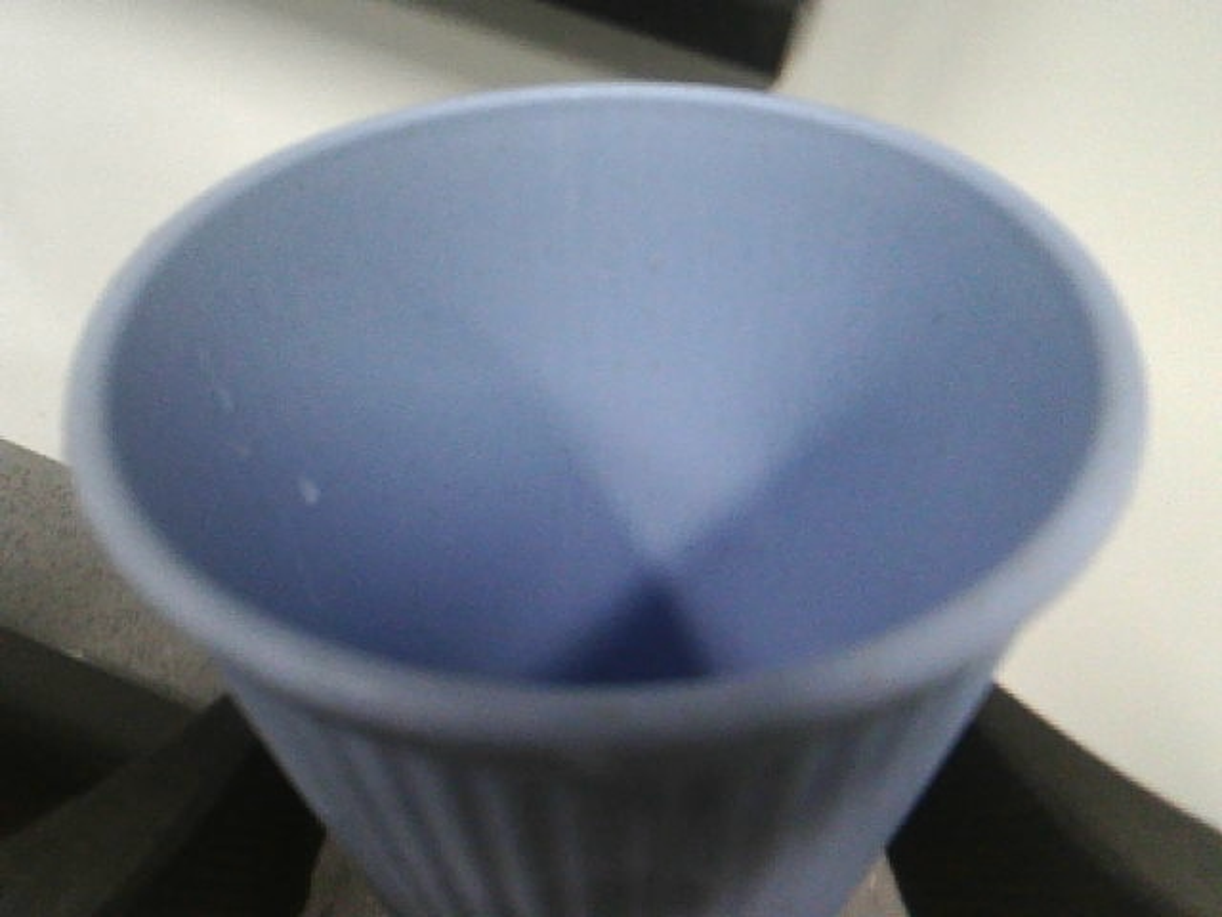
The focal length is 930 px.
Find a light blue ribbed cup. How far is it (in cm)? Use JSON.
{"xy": [608, 463], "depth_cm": 14.1}
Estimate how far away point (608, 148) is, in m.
0.116
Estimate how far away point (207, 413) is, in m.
0.090
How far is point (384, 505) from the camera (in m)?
0.121
